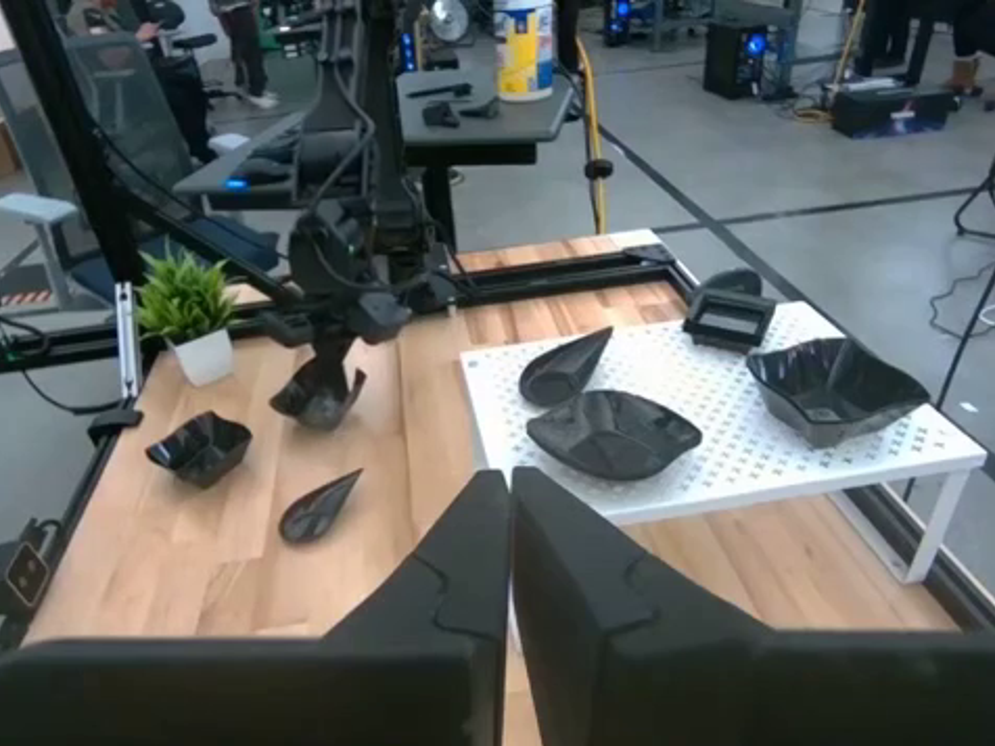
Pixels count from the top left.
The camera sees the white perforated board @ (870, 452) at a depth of 44.8 cm.
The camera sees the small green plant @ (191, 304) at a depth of 78.8 cm.
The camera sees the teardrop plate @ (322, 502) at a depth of 62.8 cm.
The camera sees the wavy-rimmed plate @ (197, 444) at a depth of 69.2 cm.
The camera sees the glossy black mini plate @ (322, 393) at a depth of 75.2 cm.
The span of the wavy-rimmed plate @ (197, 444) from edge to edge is 7.9 cm.
